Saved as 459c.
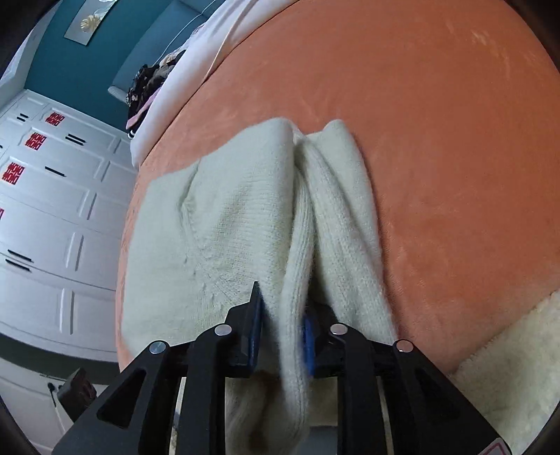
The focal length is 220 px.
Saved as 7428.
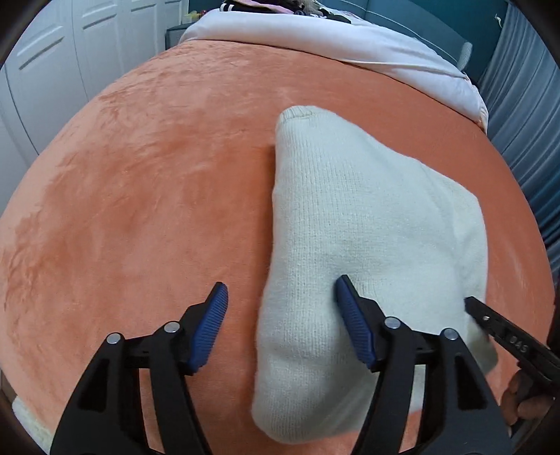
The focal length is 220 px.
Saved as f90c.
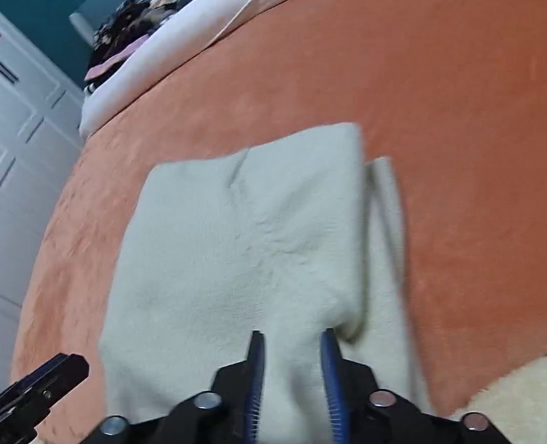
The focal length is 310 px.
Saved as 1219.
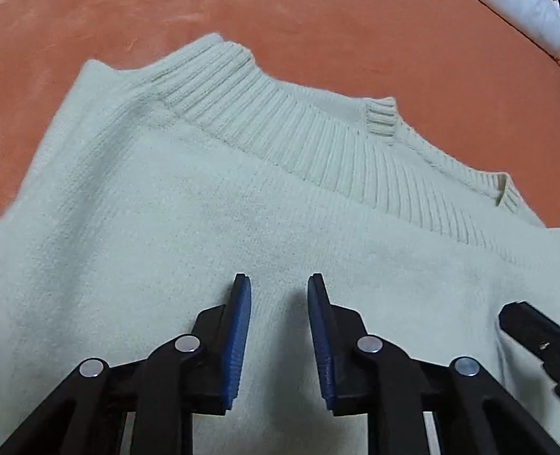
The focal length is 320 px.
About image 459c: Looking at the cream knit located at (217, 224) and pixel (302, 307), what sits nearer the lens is pixel (302, 307).
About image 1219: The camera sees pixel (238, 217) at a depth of 14.1 centimeters.
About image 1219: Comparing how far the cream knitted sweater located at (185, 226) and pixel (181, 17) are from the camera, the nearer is the cream knitted sweater located at (185, 226).
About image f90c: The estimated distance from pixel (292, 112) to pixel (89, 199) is 52.2 centimeters.
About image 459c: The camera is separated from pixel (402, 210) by 13.1 centimeters.
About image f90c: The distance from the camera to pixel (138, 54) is 89.7 centimeters.
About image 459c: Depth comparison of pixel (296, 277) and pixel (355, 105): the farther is pixel (355, 105).
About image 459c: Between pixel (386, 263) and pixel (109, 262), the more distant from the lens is pixel (109, 262).
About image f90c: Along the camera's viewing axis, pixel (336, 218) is 17.5 centimeters out.
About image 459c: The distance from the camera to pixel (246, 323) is 9.0 centimeters.
